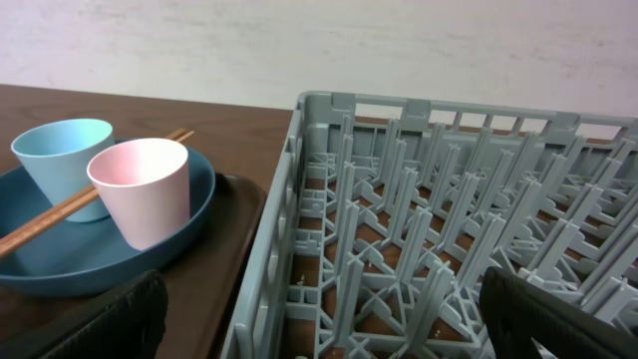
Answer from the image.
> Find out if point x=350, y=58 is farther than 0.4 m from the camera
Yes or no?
yes
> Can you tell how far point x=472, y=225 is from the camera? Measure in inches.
Somewhere near 12.8 in.
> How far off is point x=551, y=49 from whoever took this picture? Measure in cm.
Maybe 51.5 cm.
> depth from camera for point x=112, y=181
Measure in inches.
Roughly 10.9 in from the viewpoint.
